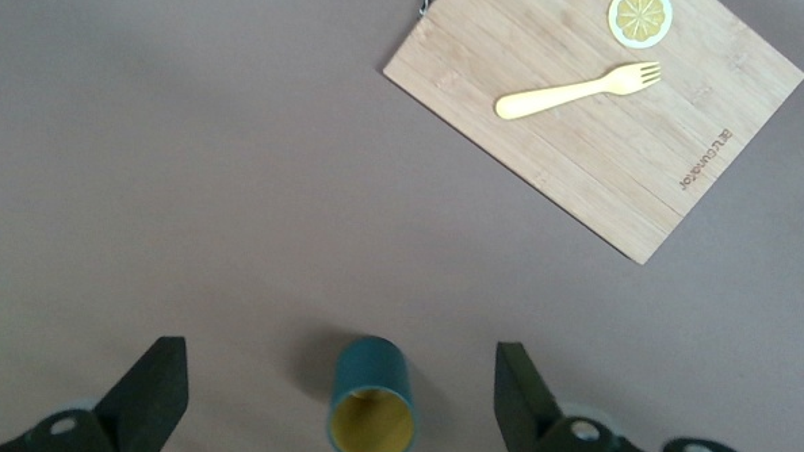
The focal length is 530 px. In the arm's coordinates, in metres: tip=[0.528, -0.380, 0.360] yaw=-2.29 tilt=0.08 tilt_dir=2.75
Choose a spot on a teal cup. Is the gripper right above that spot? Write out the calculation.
Teal cup: at (372, 416)
Going straight down, the gripper lands at: (355, 175)
Error right in the picture ≈ 0.011 m
Error up in the picture ≈ -0.240 m
Picture right, in the arm's axes = (cos(yaw), sin(yaw)) = (cos(-2.29), sin(-2.29)) = (-0.659, -0.752)
Picture up, in the arm's axes = (-sin(yaw), cos(yaw)) = (0.752, -0.659)
Move = error right × picture right + error up × picture up = 0.011 × (-0.659, -0.752) + (-0.240) × (0.752, -0.659) = (-0.188, 0.150) m
Target = tip + move = (0.528, -0.380) + (-0.188, 0.150) = (0.340, -0.230) m
Length of the move = √((-0.188)² + 0.150²) = 0.241 m
Lined up (within 0.02 m)? 0.241 ≥ 0.02, so no
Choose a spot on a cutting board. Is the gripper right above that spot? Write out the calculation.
Cutting board: at (628, 164)
Going straight down, the gripper lands at: (355, 175)
Error right in the picture ≈ 0.268 m
Error up in the picture ≈ 0.007 m
Picture right, in the arm's axes = (cos(yaw), sin(yaw)) = (cos(-2.29), sin(-2.29)) = (-0.659, -0.752)
Picture up, in the arm's axes = (-sin(yaw), cos(yaw)) = (0.752, -0.659)
Move = error right × picture right + error up × picture up = 0.268 × (-0.659, -0.752) + 0.007 × (0.752, -0.659) = (-0.171, -0.206) m
Target = tip + move = (0.528, -0.380) + (-0.171, -0.206) = (0.357, -0.586) m
Length of the move = √((-0.171)² + (-0.206)²) = 0.268 m
Lined up (within 0.02 m)? 0.268 ≥ 0.02, so no
